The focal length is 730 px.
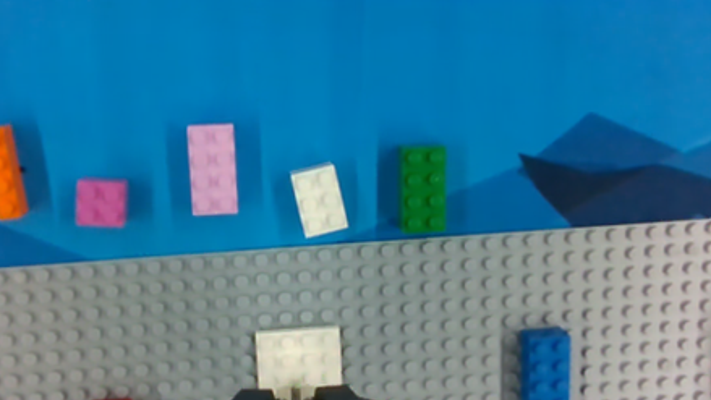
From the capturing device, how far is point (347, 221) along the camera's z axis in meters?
0.276

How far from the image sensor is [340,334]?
11.19 inches

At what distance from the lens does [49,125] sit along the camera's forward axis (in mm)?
255

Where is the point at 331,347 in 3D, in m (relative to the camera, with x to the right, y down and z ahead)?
(-0.009, 0.057, 0.283)

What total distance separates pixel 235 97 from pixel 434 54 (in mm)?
74

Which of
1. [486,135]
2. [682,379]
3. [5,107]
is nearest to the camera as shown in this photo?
[5,107]

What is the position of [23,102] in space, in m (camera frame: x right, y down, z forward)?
(-0.117, -0.034, 0.252)

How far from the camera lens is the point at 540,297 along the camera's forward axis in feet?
0.960

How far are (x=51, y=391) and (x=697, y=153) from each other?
264 millimetres

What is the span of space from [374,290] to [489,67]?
0.307ft

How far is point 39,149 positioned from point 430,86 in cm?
14.3

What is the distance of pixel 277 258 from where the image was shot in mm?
274

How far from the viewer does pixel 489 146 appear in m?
0.280

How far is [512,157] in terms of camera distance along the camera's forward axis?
0.924 feet

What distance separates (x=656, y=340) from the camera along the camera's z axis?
305 mm

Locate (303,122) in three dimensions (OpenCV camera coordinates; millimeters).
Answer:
(-19, -29, 268)

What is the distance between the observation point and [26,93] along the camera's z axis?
251mm

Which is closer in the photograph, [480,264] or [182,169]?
[182,169]

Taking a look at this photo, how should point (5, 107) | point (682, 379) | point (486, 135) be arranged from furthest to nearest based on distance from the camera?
point (682, 379)
point (486, 135)
point (5, 107)

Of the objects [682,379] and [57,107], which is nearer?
[57,107]

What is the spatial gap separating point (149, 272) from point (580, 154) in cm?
16.9

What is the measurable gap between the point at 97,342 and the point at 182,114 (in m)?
0.093
